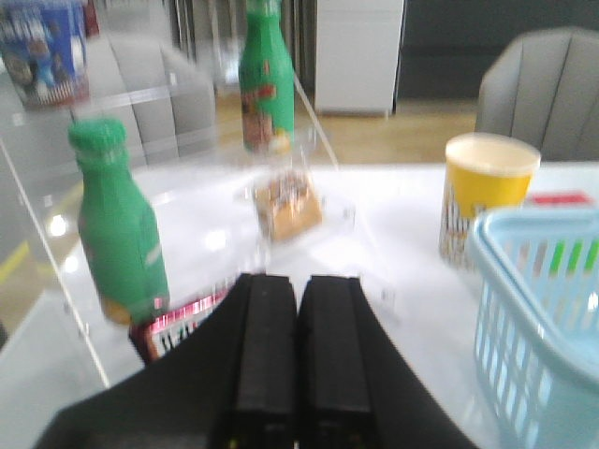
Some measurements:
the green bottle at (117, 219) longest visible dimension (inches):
8
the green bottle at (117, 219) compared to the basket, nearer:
green bottle
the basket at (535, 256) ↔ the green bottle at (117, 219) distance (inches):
16
